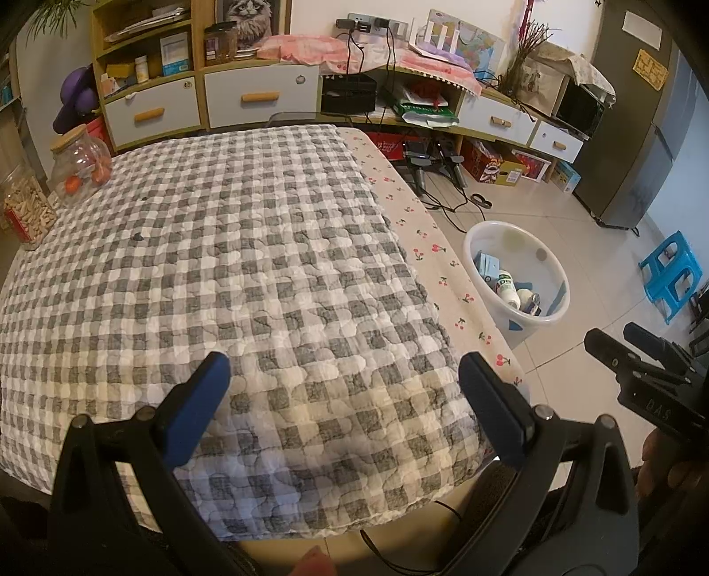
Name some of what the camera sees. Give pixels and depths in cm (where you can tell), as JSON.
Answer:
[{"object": "blue stool", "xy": [671, 274]}, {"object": "grey checked tablecloth", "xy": [212, 274], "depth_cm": 25.4}]

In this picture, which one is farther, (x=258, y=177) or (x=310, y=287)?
(x=258, y=177)

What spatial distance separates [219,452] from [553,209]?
1553 millimetres

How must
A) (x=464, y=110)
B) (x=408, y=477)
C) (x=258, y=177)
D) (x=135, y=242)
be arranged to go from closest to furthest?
(x=408, y=477), (x=135, y=242), (x=258, y=177), (x=464, y=110)

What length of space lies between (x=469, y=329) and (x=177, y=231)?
346mm

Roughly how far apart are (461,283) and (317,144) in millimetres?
335

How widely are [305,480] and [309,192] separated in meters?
0.32

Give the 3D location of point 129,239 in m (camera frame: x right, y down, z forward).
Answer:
(-0.268, -0.049, 0.263)

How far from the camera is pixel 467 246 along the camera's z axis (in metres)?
0.33

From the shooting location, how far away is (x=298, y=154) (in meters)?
0.41

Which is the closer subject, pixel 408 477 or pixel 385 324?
pixel 408 477

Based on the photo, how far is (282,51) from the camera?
1.972ft

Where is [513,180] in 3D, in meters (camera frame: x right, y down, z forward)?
(0.823, -0.474, 1.068)

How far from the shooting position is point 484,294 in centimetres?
28.9

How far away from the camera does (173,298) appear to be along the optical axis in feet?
0.76

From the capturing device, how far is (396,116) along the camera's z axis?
0.86 meters

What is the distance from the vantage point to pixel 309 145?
0.43 meters

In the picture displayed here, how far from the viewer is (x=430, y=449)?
0.562 feet
